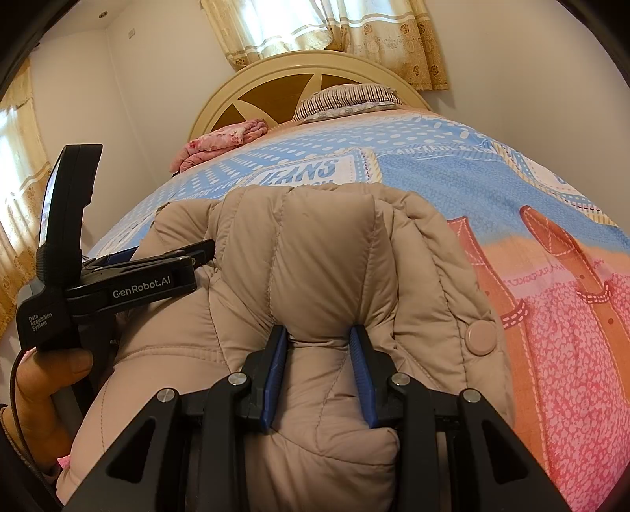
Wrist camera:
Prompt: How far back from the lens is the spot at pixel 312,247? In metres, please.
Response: approx. 0.10 m

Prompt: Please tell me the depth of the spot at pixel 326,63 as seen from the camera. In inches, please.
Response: approx. 45 in

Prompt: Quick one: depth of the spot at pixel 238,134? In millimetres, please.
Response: approx. 1103 mm

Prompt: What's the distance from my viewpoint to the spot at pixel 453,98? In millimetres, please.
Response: approx. 1175 mm

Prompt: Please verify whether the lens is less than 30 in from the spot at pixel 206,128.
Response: no

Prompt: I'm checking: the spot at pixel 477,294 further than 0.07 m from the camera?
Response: yes

